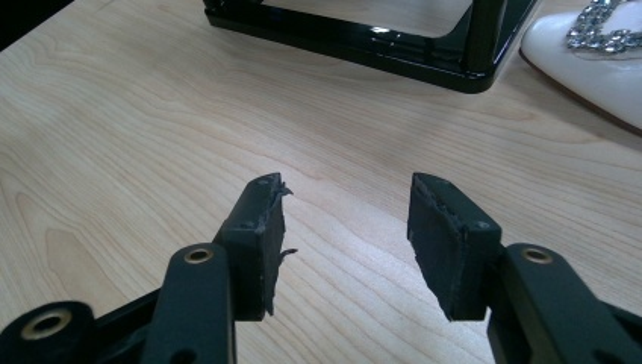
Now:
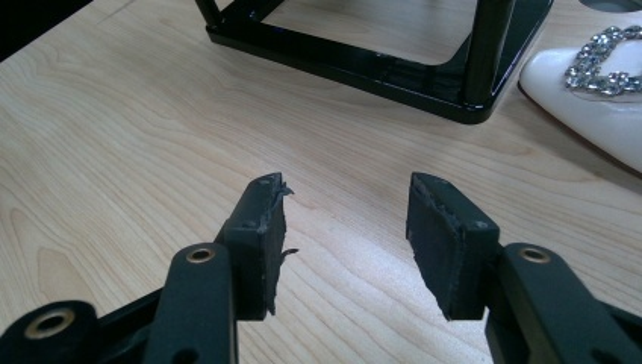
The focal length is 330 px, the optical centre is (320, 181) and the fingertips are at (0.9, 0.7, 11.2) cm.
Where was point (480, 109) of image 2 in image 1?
[482, 78]
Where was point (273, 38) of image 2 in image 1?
[272, 18]
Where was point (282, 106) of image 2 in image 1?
[284, 84]
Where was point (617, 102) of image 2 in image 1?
[618, 60]
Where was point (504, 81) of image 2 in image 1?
[506, 49]
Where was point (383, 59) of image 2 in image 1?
[384, 34]
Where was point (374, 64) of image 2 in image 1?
[375, 39]
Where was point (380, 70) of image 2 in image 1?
[381, 44]
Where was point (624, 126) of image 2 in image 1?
[627, 85]
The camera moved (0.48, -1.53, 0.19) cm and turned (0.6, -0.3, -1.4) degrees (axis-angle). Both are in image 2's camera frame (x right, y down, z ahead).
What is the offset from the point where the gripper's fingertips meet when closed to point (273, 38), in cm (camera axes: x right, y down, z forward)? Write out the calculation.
Match in image 1: (272, 18)
Lens distortion: small
Corrected for the turn = (272, 18) rotated by (-0.6, 0.3, 1.4) degrees = (278, 21)
Disparity in y = 21 - 38 = -17 px
Pixels from centre = 21 - 181 = -160 px
Depth = (focal length × move down - pixels from centre × move ahead) / disparity = (330 × (-1.53) - (-160) × 0.19) / (-17) = (-504.9 - (-30.4)) / (-17) = -474.5 / (-17) = 27.9 cm
Right of the camera = (x - centre x) × depth / focal length = (273 - 320) × 27.9 / 330 = -4.0 cm
Down from the camera = (y - centre y) × depth / focal length = (38 - 181) × 27.9 / 330 = -12.1 cm
Offset = (right, down, depth) - fingertips = (-4.0, -12.1, 27.9) - (0.9, 0.7, 11.2) = (-4.9, -12.8, 16.7) cm
Between the fingers? no
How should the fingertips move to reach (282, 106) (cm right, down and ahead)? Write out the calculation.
Match in image 1: (284, 84)
Lens distortion: small
Corrected for the turn = (284, 84) rotated by (-0.6, 0.3, 1.4) degrees = (288, 87)
Disparity in y = 87 - 106 = -19 px
Pixels from centre = 87 - 181 = -94 px
Depth = (focal length × move down - pixels from centre × move ahead) / disparity = (330 × (-1.53) - (-94) × 0.19) / (-19) = (-504.9 - (-17.86)) / (-19) = -487.04 / (-19) = 25.6 cm
Right of the camera = (x - centre x) × depth / focal length = (282 - 320) × 25.6 / 330 = -2.9 cm
Down from the camera = (y - centre y) × depth / focal length = (106 - 181) × 25.6 / 330 = -5.8 cm
Offset = (right, down, depth) - fingertips = (-2.9, -5.8, 25.6) - (0.9, 0.7, 11.2) = (-3.8, -6.5, 14.4) cm
Between the fingers? no
